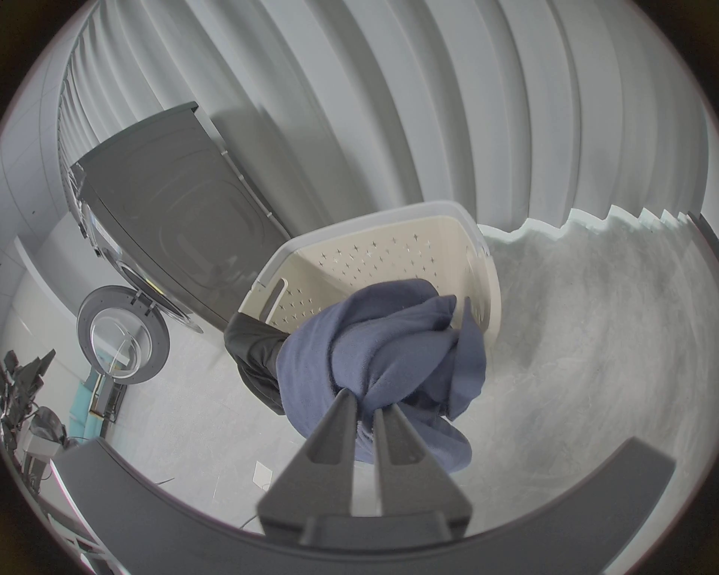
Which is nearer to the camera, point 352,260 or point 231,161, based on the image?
point 352,260

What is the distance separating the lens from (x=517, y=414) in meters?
0.296

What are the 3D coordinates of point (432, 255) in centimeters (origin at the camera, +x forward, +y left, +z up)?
(35.9, -13.7, 6.0)

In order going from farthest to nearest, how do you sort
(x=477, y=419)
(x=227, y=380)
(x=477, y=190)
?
(x=227, y=380) → (x=477, y=190) → (x=477, y=419)

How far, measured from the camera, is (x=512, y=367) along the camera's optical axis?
1.192 feet

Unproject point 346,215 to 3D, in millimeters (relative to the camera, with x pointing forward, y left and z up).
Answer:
(711, 53, 272)

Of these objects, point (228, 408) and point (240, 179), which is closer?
point (240, 179)

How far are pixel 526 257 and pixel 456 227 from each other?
0.481 m

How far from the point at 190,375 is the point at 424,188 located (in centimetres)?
154.0

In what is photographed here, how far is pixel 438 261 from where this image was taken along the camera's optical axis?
36.4cm

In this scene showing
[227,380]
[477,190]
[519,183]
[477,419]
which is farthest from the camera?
[227,380]

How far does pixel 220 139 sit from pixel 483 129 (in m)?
0.788

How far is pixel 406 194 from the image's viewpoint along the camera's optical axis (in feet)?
1.993

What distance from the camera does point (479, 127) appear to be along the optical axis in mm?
405

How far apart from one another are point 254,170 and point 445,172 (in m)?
0.645

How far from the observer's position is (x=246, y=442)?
49.1 centimetres

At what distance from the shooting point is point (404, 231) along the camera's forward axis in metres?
0.337

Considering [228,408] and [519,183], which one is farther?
[228,408]

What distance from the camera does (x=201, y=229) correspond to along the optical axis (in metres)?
0.400

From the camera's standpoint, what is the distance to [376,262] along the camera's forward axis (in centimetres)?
40.8

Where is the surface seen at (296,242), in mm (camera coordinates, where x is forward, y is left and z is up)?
(408, 140, 97)

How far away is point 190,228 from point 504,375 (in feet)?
2.717

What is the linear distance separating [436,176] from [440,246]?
0.357 m
